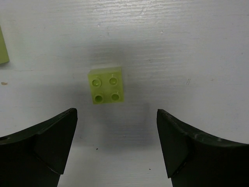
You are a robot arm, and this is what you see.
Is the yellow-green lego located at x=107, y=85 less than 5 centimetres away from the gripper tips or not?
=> Yes
